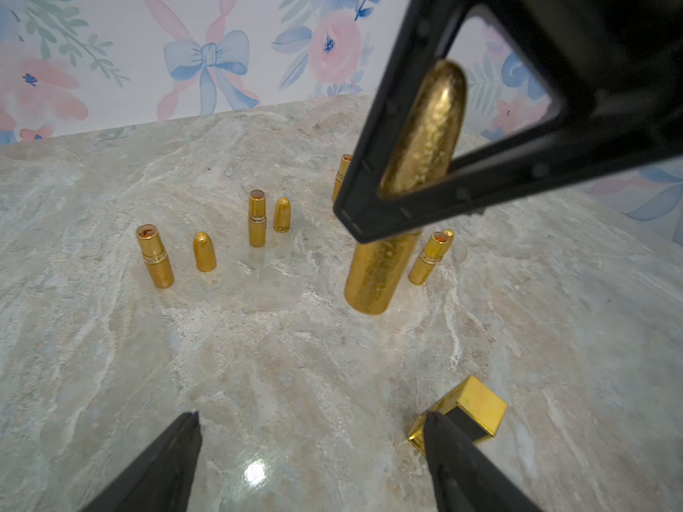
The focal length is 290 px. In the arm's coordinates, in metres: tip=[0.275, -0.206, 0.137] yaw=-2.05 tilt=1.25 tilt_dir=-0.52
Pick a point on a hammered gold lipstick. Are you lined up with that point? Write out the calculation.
Hammered gold lipstick: pixel (378, 274)
Going straight down, the gripper lands at: (286, 488)
Gap right in the image ≈ 0.018 m
Gap up in the image ≈ 0.033 m
Image right, in the arm's axes = (cos(yaw), sin(yaw)) = (cos(-2.05), sin(-2.05)) = (-0.461, -0.887)
Image up, in the arm's axes = (-sin(yaw), cos(yaw)) = (0.887, -0.461)
Move = gap right × image right + gap up × image up = 0.018 × (-0.461, -0.887) + 0.033 × (0.887, -0.461) = (0.021, -0.031) m
Goal = tip + move = (0.275, -0.206) + (0.021, -0.031) = (0.296, -0.237) m
Distance to move = √(0.021² + (-0.031)²) = 0.037 m
Lined up (within 0.02 m)? 0.037 ≥ 0.02, so no
